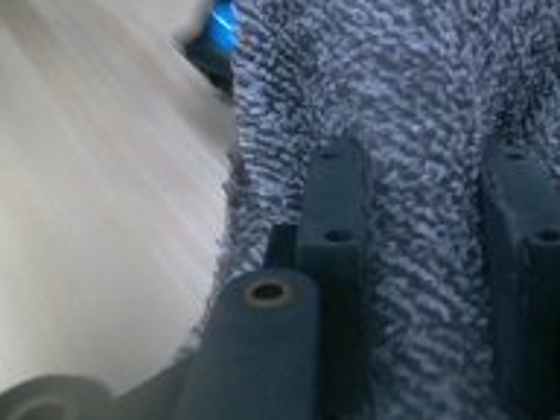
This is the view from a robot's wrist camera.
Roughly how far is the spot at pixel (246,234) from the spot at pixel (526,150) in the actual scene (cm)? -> 4.1 cm
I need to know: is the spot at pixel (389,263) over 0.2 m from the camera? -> no
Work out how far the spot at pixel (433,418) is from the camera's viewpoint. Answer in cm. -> 7.1 cm
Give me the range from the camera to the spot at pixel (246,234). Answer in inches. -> 3.6 in
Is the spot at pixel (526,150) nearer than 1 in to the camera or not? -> no
